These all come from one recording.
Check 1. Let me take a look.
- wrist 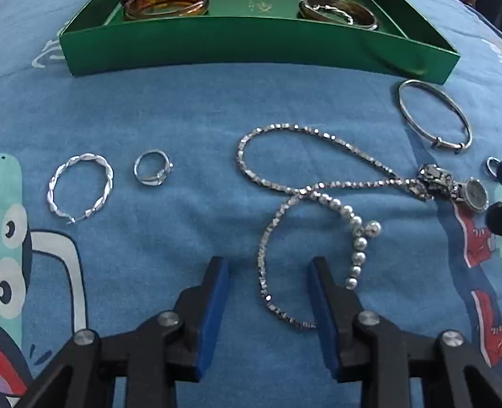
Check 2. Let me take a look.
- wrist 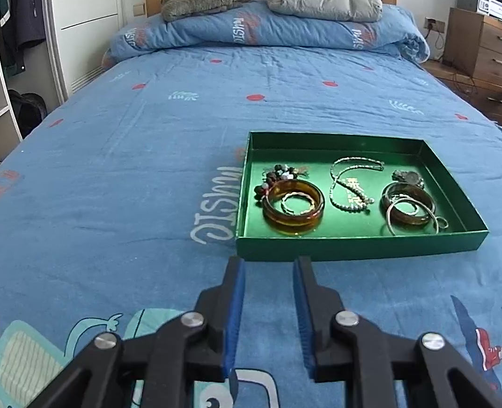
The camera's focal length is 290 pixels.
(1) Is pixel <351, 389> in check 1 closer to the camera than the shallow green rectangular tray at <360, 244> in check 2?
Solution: yes
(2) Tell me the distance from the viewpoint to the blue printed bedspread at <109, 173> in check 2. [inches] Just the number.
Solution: 16.8
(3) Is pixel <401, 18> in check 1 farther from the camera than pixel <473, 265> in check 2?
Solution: no
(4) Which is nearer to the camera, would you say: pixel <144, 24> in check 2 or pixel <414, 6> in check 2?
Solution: pixel <144, 24> in check 2
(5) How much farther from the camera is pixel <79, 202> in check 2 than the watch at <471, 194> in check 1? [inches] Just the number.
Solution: 9.3
